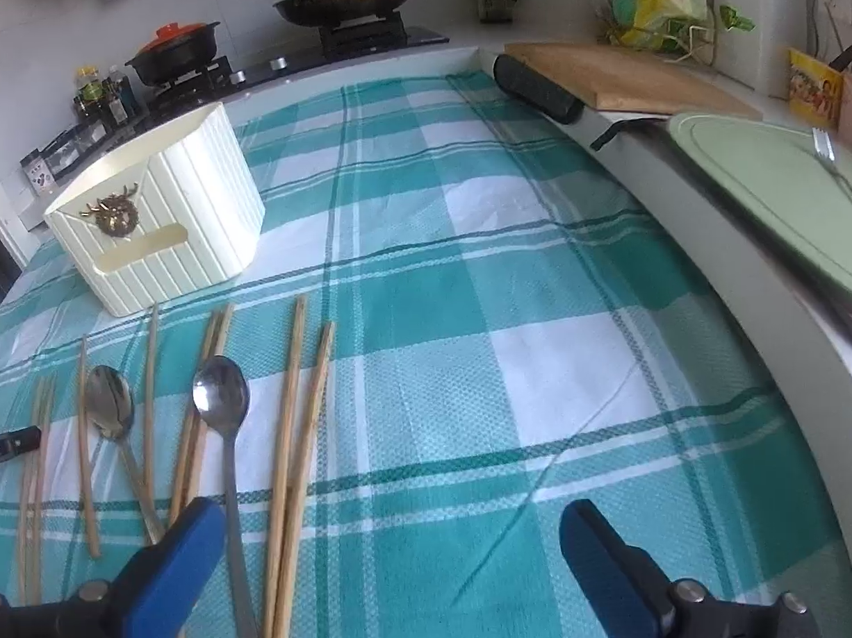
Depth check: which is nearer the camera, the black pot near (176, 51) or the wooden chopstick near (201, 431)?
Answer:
the wooden chopstick
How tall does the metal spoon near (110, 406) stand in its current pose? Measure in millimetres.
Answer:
22 millimeters
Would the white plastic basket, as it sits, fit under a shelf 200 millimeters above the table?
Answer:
yes
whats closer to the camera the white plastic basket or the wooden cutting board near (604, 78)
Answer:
the white plastic basket
